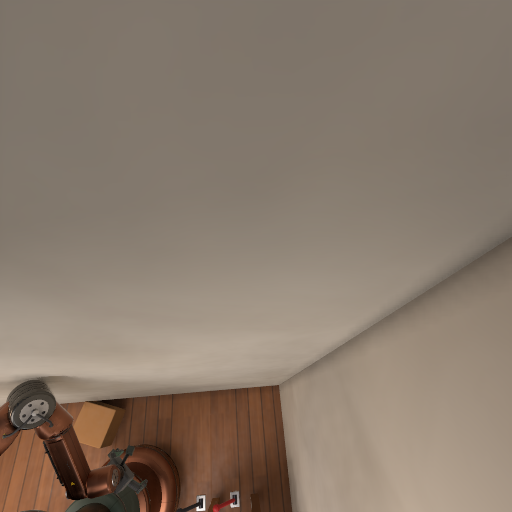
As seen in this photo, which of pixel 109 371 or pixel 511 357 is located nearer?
pixel 511 357

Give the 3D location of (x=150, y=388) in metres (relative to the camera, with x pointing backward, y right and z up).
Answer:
(-1.509, -0.540, -0.679)

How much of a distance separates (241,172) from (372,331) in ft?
1.673

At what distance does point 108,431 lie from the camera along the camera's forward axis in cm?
185.9

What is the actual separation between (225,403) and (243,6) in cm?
230.5

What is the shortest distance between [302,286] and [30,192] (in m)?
0.268

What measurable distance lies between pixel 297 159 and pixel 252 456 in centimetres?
226.6

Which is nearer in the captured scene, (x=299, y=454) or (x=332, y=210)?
(x=332, y=210)

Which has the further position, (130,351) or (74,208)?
(130,351)

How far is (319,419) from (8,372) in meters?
0.931

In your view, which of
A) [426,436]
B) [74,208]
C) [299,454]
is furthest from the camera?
[299,454]

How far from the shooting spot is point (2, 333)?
1.389 feet

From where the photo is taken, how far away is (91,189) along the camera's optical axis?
0.571 feet

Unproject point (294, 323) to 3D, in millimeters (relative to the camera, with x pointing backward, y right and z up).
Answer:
(-511, 67, -117)

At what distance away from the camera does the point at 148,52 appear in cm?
11.1

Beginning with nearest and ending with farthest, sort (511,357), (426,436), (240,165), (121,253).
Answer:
(240,165), (121,253), (511,357), (426,436)

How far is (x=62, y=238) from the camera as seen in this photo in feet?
0.715

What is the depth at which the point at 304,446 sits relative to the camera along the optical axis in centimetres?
132.9

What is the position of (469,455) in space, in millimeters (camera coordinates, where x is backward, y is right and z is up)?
(-343, 249, -232)

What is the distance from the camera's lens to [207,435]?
2004 millimetres

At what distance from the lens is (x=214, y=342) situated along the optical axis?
60.1 cm

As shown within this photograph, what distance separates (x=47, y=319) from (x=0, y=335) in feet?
0.390

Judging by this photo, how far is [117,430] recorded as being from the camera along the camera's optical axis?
1992mm
